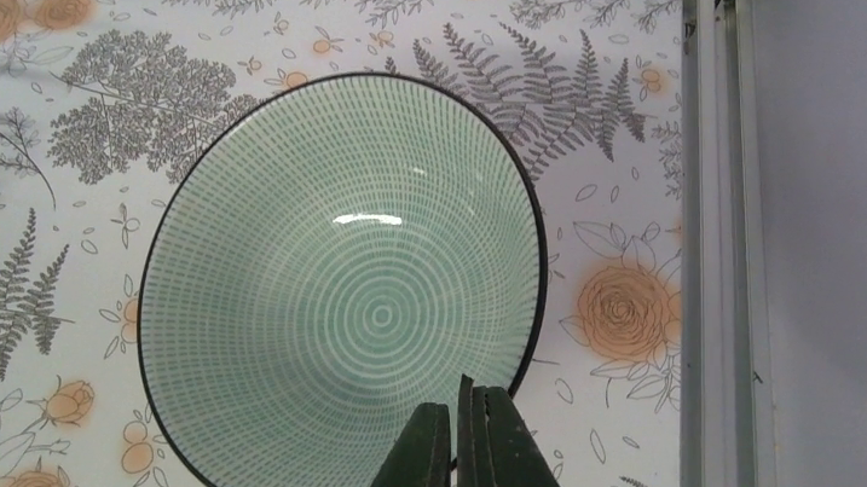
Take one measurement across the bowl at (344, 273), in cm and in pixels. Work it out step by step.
Actual span ~ 11.8 cm
Edge pixels: (157, 419), (513, 152)
Apparent span = sqrt((513 - 157)**2 + (419 - 152)**2) = 445 px
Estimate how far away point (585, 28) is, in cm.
27.6
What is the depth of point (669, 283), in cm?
23.0
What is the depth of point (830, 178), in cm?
22.5
